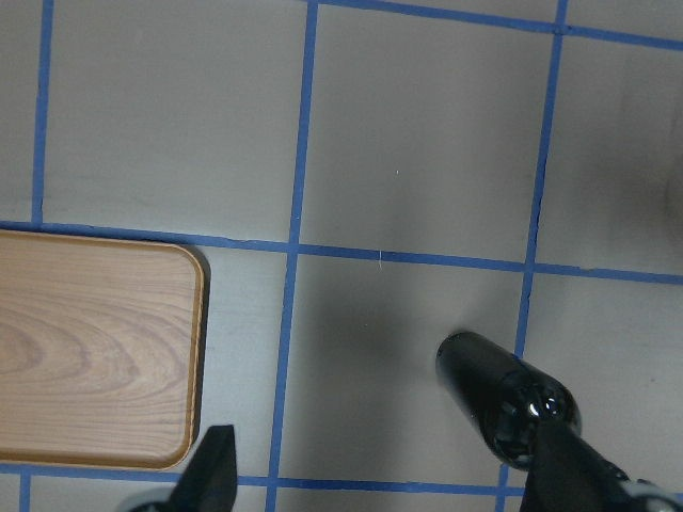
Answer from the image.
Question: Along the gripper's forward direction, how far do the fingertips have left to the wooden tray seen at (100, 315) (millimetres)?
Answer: Approximately 315 millimetres.

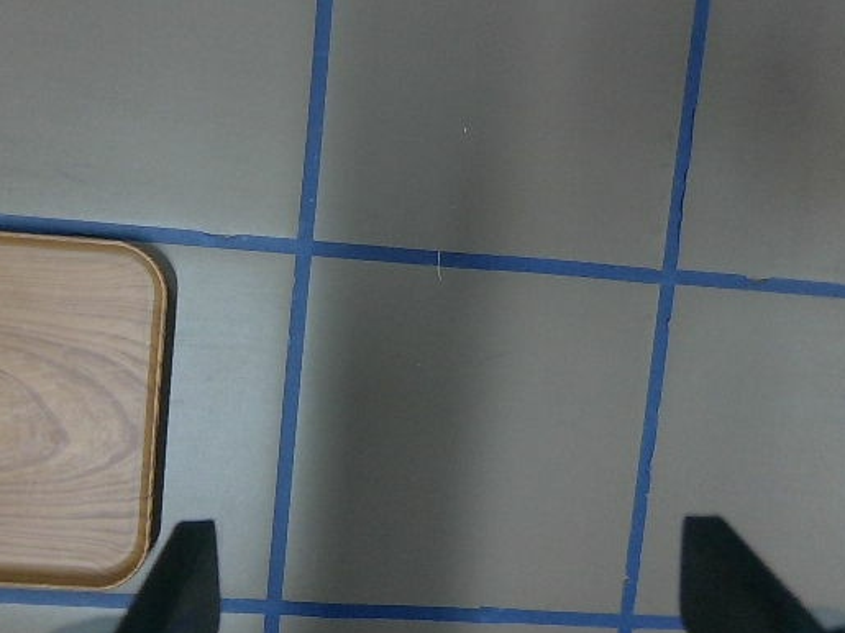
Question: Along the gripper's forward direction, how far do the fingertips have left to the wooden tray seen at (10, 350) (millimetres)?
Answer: Approximately 313 millimetres.

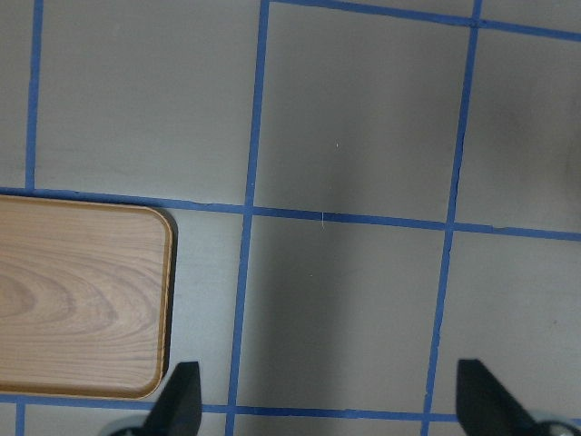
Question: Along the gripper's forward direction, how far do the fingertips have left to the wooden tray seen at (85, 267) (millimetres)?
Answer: Approximately 313 millimetres.

